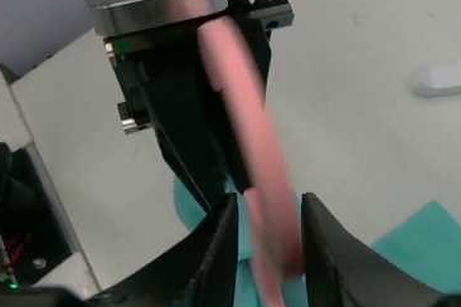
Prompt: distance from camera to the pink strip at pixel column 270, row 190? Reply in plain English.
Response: I'd say 13.2 centimetres.

